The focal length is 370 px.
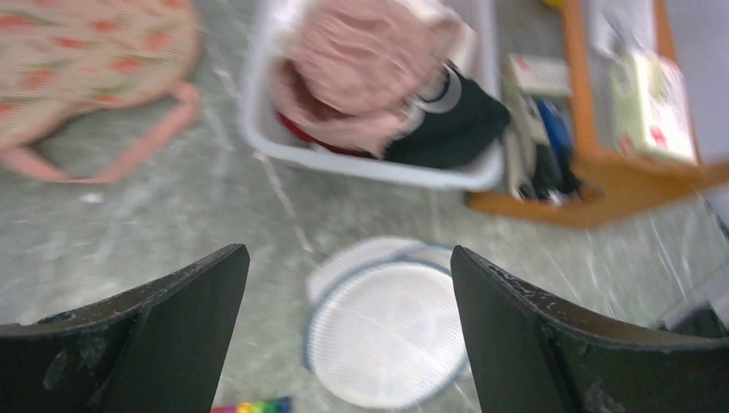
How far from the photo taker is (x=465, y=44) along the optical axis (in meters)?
0.427

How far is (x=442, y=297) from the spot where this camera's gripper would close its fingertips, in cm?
21.9

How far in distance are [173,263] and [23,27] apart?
279mm

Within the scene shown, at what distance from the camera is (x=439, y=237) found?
0.459 meters

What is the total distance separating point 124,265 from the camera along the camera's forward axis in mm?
369

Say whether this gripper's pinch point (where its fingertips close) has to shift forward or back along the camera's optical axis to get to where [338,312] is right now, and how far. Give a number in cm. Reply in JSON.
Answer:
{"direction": "forward", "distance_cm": 17.3}

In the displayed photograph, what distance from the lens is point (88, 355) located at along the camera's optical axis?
63mm

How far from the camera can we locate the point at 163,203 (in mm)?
397

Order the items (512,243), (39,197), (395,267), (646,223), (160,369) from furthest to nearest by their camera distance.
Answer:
(646,223) > (512,243) > (39,197) > (395,267) > (160,369)

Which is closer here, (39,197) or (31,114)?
(31,114)

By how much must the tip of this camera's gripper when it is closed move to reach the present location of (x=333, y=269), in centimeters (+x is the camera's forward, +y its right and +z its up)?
(26.2, -2.7, -5.0)

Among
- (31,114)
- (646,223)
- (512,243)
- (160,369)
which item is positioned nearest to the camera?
(160,369)

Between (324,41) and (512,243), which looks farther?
(512,243)

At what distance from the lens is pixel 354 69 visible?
413 mm

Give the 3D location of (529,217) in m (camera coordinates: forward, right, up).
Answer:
(0.484, 0.218, -0.011)

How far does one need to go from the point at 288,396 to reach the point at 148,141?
0.311 metres

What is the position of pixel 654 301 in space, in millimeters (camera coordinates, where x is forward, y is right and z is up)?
(504, 400, -127)

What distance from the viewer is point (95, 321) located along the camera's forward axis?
73 mm

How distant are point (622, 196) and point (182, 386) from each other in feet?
1.486

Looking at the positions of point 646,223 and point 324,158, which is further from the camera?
point 646,223

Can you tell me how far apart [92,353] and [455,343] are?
0.340 meters

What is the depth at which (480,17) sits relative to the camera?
456 mm

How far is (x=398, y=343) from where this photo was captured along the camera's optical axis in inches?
13.85

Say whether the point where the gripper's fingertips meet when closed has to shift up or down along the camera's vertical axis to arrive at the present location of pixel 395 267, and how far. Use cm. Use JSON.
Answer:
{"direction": "down", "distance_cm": 3.3}

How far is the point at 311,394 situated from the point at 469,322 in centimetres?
30.2

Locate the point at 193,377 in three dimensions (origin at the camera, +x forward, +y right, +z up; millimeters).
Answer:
(103, -48, -47)

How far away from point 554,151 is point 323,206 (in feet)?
0.972
